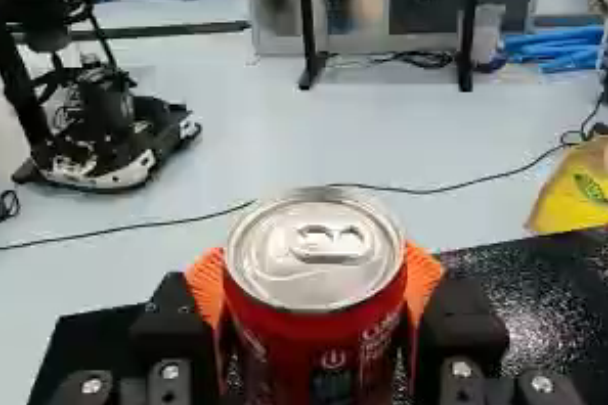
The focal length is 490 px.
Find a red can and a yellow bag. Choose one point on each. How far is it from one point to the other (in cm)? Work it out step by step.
Red can: pixel (314, 256), depth ~ 15.0 cm
Yellow bag: pixel (586, 191), depth ~ 142.6 cm
Gap across the image ~ 79.9 cm
Depth gap = 142.6 - 15.0 = 127.6 cm
Distance = sqrt(gap across the image**2 + depth gap**2) = sqrt(79.9**2 + 127.6**2) = 150.6 cm
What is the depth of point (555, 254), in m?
0.374
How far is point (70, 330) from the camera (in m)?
0.344
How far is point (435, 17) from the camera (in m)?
2.881
